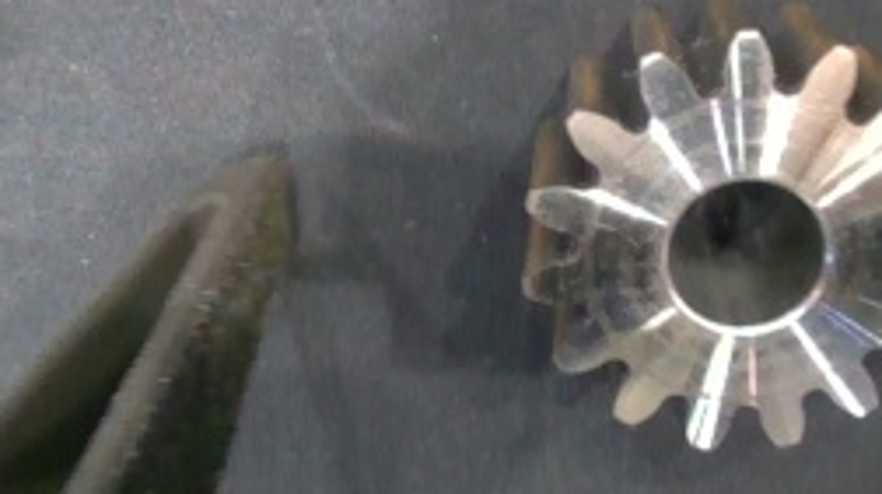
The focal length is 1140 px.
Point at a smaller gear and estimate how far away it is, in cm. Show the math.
Pixel: (743, 239)
Edges: (737, 410), (757, 32)
Apparent size = √((757 - 737)² + (410 - 32)²) = 379 px
Physical size ≈ 3.6 cm
Depth = focal length · physical size / apparent size = 1140 · 3.6 / 379 = 10.8 cm
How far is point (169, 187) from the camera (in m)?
0.130
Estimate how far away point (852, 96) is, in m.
0.107
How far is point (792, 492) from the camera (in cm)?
14.4
